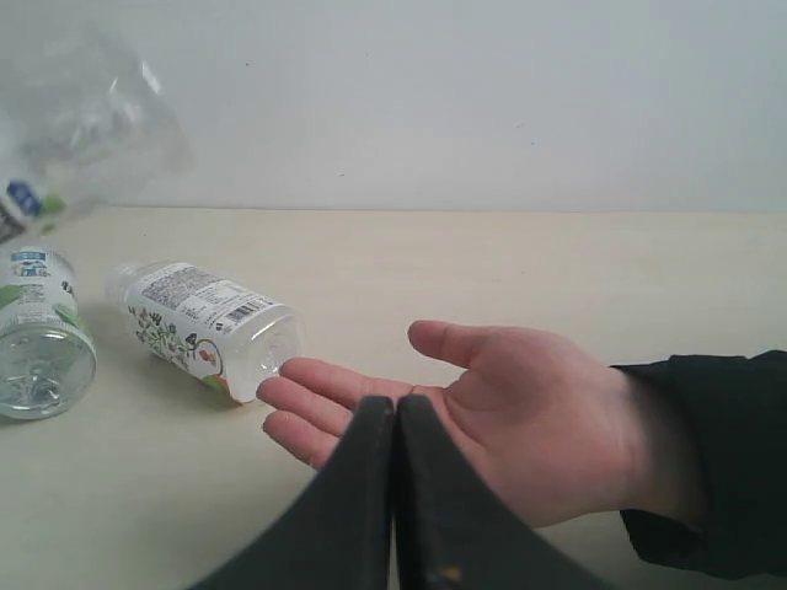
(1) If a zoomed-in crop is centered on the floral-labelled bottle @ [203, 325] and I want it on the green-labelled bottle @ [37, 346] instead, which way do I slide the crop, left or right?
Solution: Left
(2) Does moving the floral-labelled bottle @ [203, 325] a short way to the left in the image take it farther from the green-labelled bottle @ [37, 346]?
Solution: No
